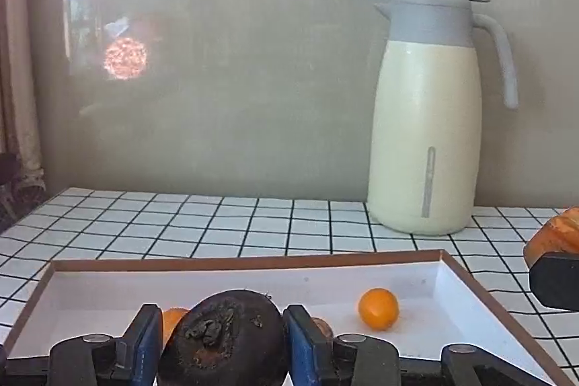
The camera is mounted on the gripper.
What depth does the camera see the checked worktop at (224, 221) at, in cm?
Estimated at 60.7 cm.
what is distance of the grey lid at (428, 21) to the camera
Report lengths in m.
About 0.490 m.
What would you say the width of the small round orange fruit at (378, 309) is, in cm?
The small round orange fruit at (378, 309): about 3.4 cm.
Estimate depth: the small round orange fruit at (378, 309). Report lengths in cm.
36.5 cm, roughly.
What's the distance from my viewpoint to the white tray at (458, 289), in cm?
It's about 37.0 cm away.
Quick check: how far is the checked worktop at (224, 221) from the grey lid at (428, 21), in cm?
Just about 33.3 cm.
